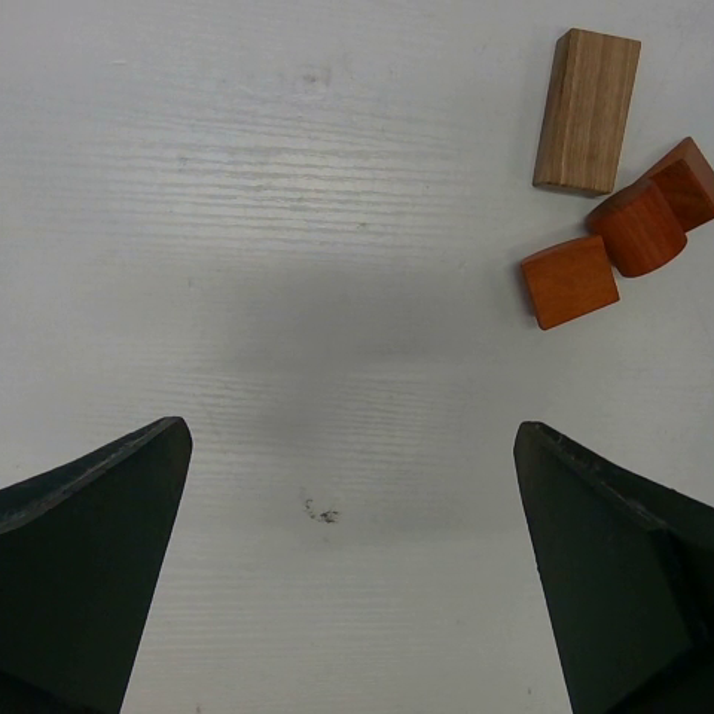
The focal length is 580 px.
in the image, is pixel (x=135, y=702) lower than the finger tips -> Yes.
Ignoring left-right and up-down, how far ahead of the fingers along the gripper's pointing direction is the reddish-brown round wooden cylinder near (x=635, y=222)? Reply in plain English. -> Along where the gripper points, the separation between its tips and the reddish-brown round wooden cylinder near (x=635, y=222) is 0.107 meters.
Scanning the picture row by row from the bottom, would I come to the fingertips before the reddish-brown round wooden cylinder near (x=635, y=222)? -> Yes.
